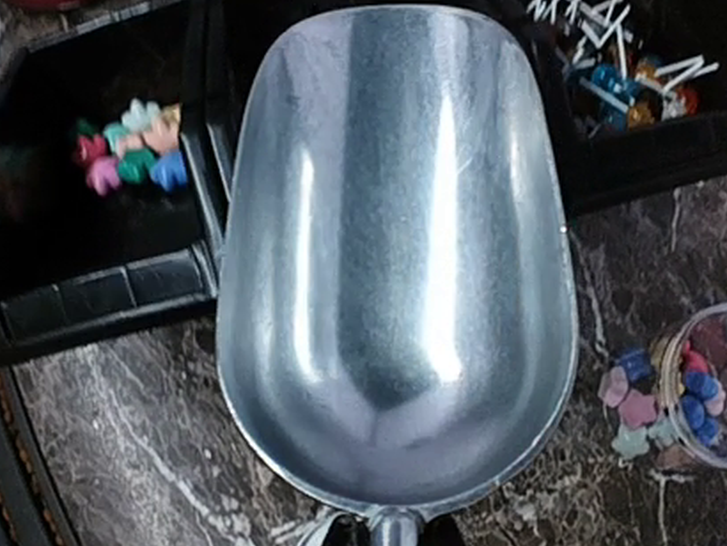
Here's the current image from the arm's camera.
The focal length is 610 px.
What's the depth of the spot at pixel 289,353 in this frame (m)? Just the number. 0.102
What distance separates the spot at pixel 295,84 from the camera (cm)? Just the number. 11.9
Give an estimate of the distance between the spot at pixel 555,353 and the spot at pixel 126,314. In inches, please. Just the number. 6.8
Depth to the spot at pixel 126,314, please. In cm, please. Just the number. 22.0
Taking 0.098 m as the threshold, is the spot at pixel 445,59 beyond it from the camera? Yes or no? Yes.
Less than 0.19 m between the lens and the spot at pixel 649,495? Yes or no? No.
